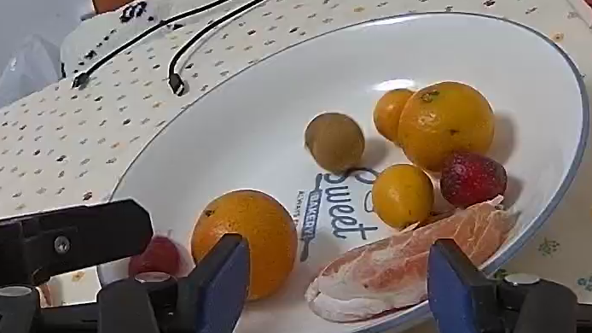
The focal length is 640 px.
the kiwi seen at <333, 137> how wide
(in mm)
27

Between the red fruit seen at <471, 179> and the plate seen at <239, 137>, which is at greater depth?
plate

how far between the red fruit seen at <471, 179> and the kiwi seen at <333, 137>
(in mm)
78

